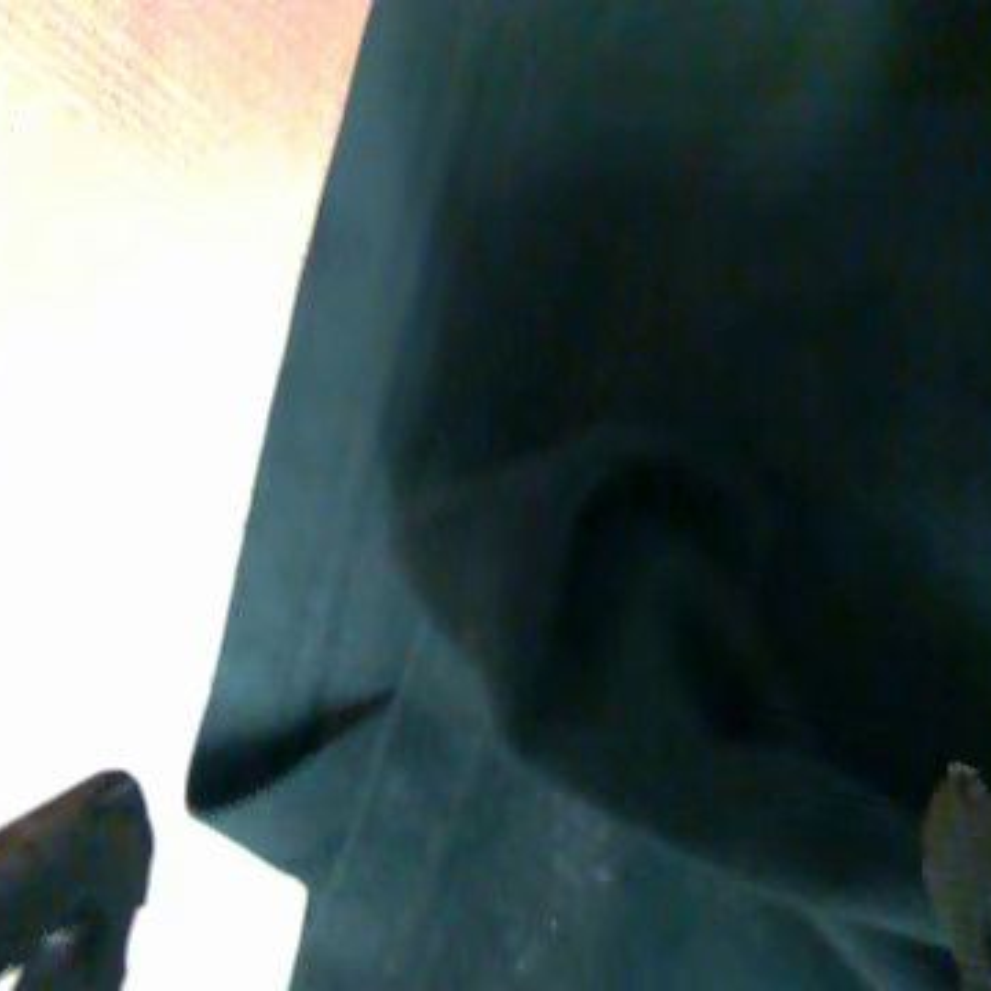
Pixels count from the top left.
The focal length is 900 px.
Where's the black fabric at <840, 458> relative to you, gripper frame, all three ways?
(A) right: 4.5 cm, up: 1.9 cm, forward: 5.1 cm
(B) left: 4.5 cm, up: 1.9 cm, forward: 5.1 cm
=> A
